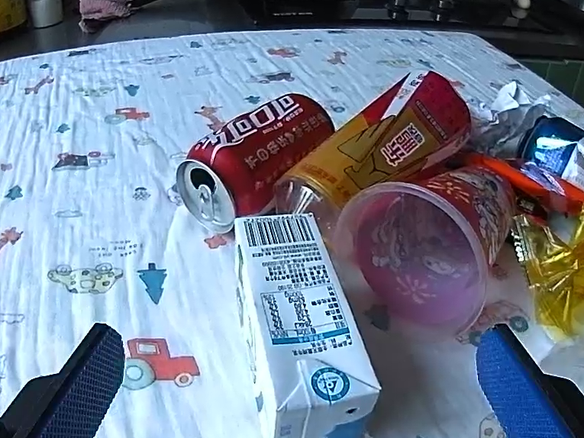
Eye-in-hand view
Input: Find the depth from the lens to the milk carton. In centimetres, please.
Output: 18.2 centimetres.
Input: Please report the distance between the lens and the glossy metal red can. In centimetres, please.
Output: 29.1 centimetres.
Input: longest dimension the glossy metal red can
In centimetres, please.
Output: 12.1 centimetres.
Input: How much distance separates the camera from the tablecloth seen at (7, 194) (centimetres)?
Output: 33.5 centimetres.
